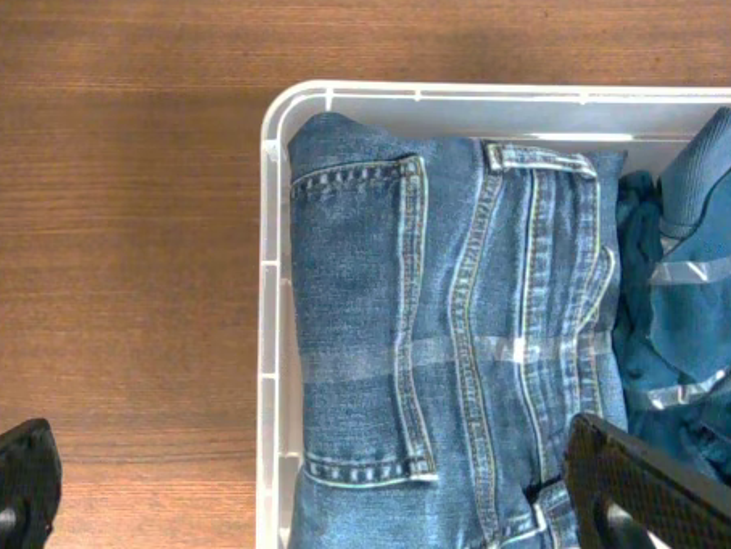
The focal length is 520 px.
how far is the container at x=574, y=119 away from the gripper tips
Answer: My estimate: 24.4 centimeters.
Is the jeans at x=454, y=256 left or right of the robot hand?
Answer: Right for the jeans at x=454, y=256.
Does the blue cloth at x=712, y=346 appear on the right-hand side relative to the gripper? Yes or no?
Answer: Yes
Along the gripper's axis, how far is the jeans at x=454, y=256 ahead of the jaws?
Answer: About 16.7 centimeters.
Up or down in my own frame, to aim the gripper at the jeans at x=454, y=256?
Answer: Move the gripper down.
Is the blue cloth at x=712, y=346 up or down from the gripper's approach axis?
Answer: Move down.
